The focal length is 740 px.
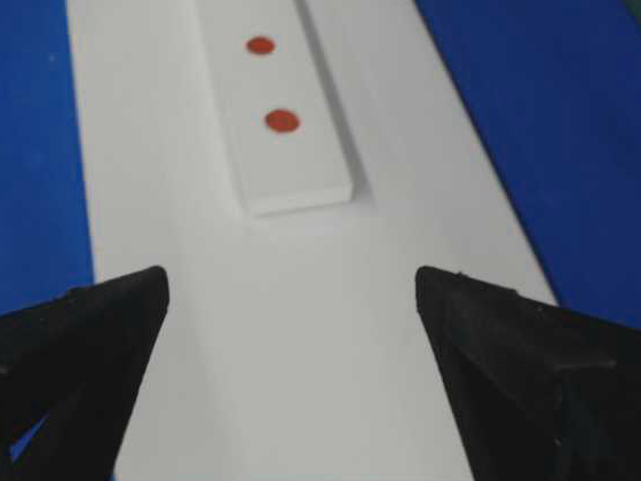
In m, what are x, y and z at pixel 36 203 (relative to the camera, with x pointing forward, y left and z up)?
(0.391, 0.151, 0.020)

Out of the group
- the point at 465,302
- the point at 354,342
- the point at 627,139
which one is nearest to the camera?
the point at 465,302

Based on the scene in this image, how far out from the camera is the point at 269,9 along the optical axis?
1.525 ft

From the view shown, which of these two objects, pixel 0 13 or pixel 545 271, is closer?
pixel 545 271

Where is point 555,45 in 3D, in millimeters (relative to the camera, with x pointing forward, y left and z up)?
(481, -150, 125)

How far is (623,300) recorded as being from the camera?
1.236 feet

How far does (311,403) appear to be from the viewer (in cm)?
33.3

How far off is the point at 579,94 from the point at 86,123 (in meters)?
0.294

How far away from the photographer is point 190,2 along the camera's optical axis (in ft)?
1.596

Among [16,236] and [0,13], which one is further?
[0,13]

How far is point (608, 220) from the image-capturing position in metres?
0.404

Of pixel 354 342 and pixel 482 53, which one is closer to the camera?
pixel 354 342

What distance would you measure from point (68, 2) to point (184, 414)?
29.6 cm

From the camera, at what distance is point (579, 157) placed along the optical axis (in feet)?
1.406

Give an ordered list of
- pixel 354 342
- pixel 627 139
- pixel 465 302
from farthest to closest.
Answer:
1. pixel 627 139
2. pixel 354 342
3. pixel 465 302

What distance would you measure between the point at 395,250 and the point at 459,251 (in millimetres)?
33

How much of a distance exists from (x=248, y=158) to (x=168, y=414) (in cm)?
14.3

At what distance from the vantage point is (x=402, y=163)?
41.4cm

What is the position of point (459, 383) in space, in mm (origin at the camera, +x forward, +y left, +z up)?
(139, -26, -27)

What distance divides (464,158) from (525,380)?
12.91 inches

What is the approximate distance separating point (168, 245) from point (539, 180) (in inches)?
8.13

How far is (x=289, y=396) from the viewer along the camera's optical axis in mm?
335

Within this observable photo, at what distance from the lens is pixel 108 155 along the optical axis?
409mm
